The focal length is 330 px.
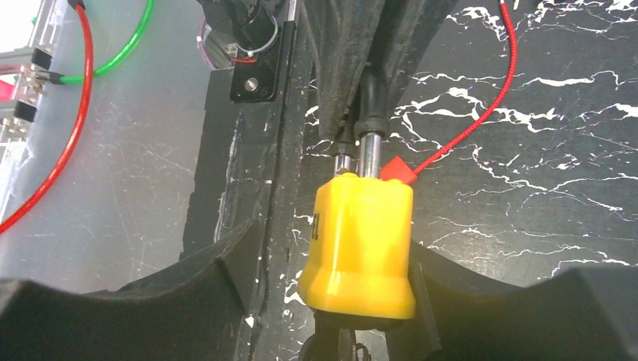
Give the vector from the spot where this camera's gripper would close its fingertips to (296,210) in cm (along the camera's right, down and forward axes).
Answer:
(-2.6, 1.4, 24.9)

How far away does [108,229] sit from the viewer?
1.574 ft

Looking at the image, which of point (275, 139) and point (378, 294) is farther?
point (275, 139)

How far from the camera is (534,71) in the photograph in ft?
1.154

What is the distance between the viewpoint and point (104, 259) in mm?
470

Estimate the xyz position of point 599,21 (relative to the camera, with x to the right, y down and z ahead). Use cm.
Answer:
(29.8, -17.3, 34.4)

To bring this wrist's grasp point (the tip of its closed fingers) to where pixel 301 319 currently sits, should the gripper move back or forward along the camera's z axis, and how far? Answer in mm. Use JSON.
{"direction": "forward", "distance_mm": 216}

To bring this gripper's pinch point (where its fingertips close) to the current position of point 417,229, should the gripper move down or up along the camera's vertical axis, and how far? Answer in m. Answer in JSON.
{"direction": "down", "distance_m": 0.030}

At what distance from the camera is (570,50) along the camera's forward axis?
13.60 inches

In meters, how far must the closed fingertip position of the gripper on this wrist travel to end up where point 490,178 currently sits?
0.264

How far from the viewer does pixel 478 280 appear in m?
0.079

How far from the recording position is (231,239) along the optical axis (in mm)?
110

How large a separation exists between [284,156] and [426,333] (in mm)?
364

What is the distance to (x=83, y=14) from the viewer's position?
600 millimetres

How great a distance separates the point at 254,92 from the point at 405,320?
1.373ft

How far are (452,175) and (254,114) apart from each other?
26.8 cm

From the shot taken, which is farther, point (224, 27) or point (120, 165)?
point (120, 165)

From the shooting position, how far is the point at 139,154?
0.496 m

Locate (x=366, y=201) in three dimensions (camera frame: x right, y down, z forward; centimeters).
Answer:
(1.2, 0.5, 8.2)

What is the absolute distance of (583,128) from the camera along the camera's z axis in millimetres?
325

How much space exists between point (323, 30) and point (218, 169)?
0.362m

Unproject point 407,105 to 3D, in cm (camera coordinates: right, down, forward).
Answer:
(10.4, -9.3, 38.6)

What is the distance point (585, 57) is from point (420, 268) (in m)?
0.391

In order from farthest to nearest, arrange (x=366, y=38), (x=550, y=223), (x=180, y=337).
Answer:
(x=550, y=223), (x=366, y=38), (x=180, y=337)

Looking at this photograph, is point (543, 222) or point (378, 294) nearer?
point (378, 294)

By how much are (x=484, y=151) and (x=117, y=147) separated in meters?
0.524

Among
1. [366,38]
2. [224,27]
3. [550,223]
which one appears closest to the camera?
[366,38]
